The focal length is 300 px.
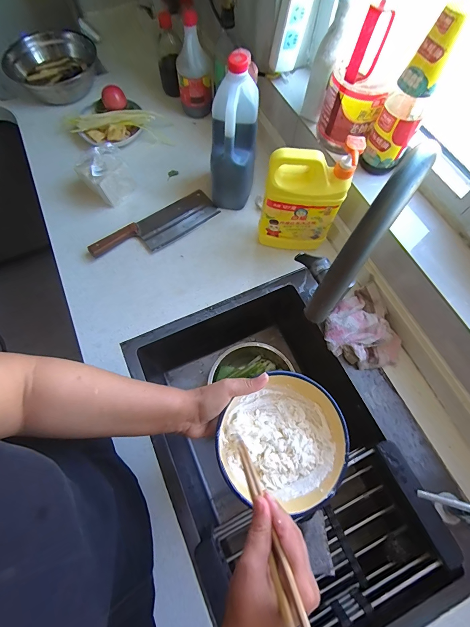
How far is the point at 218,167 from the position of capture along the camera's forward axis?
2.135ft

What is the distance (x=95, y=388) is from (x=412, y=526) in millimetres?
614

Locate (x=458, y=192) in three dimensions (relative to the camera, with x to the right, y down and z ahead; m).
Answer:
(0.382, -0.207, 0.531)

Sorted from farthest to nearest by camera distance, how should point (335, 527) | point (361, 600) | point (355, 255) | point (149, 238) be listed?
point (149, 238)
point (335, 527)
point (361, 600)
point (355, 255)

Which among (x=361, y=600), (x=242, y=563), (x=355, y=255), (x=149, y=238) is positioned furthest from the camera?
(x=149, y=238)

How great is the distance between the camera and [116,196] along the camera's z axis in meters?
0.726

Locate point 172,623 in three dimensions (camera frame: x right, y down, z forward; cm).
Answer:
(-9.0, 44.5, 43.9)

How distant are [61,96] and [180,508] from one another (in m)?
1.229

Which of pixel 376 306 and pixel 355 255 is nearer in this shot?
pixel 355 255

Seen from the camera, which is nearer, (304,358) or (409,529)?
(409,529)

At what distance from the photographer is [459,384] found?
55.1 centimetres

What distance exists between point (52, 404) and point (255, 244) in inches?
20.07

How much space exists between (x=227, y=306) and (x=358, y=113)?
42.1cm

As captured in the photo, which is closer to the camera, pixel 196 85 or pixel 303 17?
pixel 303 17

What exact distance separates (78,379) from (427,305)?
57.5cm

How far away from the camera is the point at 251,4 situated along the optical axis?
2.111 feet

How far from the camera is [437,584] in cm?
48.1

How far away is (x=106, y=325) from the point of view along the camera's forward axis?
2.012 feet

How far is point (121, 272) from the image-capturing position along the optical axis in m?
0.657

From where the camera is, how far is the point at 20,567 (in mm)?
189

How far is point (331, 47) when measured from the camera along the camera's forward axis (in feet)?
1.776

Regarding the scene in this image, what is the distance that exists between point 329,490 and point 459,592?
1.010ft

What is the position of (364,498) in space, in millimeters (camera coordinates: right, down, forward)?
(251, 359, 602)
